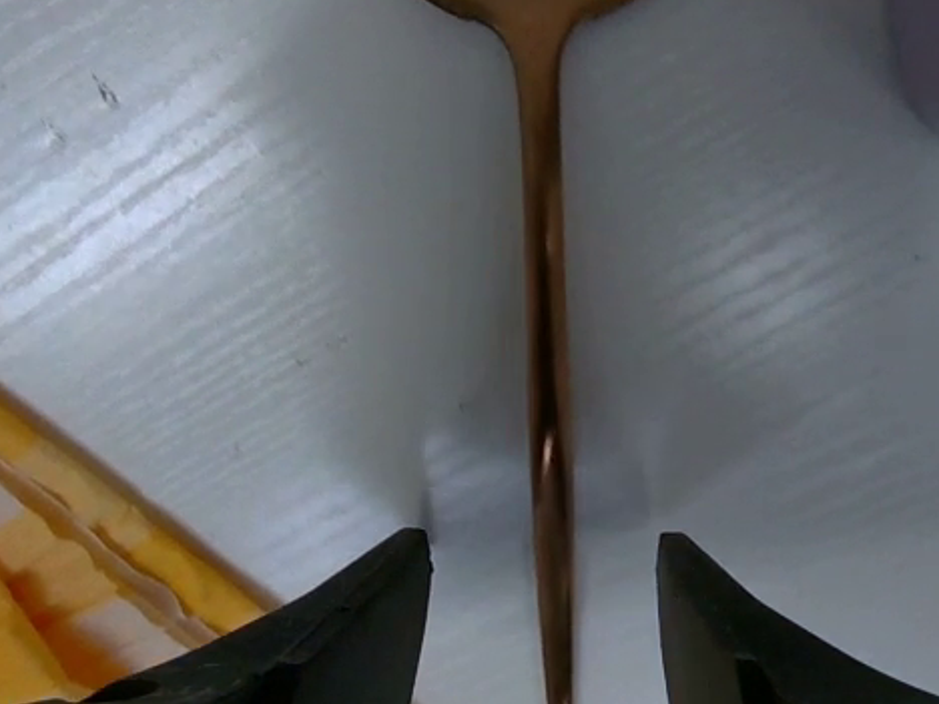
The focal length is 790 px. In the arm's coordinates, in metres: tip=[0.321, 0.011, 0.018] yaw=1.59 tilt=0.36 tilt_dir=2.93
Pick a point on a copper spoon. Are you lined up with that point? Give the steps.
Copper spoon: at (534, 13)
Going straight down, the gripper lands at: (539, 528)
Gap right in the picture: about 0.001 m
Gap up in the picture: about 0.089 m
Picture right, in the arm's axes = (cos(yaw), sin(yaw)) = (cos(1.59), sin(1.59)) = (-0.019, 1.000)
Picture up, in the arm's axes = (-sin(yaw), cos(yaw)) = (-1.000, -0.019)
Move = gap right * picture right + gap up * picture up = 0.001 * (-0.019, 1.000) + 0.089 * (-1.000, -0.019) = (-0.089, -0.001) m
Goal = tip + move = (0.321, 0.011) + (-0.089, -0.001) = (0.232, 0.010) m
Distance to move = sqrt((-0.089)^2 + (-0.001)^2) = 0.089 m
Lined up (within 0.02 m)? 0.089 >= 0.02, so no
